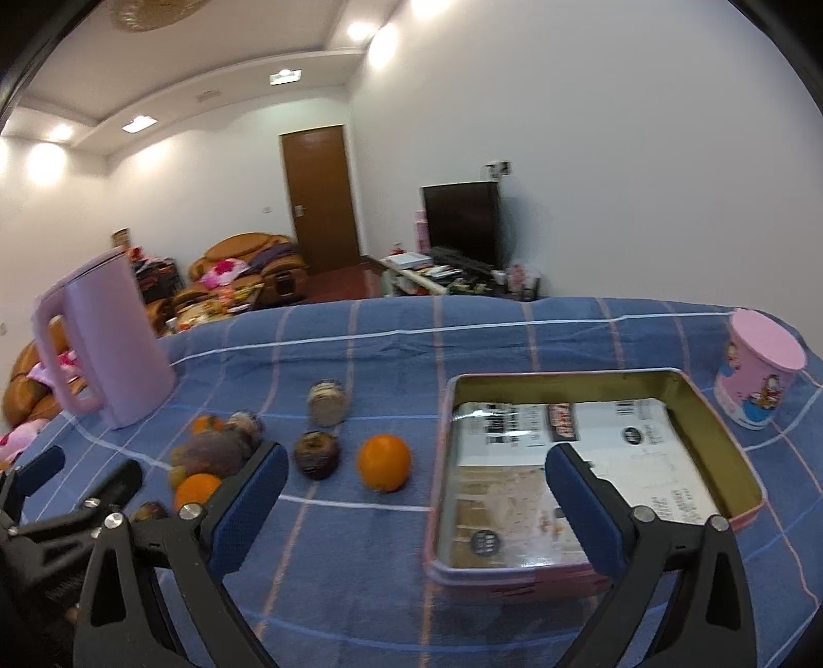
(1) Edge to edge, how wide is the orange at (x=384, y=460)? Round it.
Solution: 4 centimeters.
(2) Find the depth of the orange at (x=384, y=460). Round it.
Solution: 19 centimeters.
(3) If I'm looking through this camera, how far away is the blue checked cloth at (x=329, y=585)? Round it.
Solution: 14 centimeters.
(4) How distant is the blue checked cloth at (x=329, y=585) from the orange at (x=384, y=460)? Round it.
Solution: 9 centimeters.
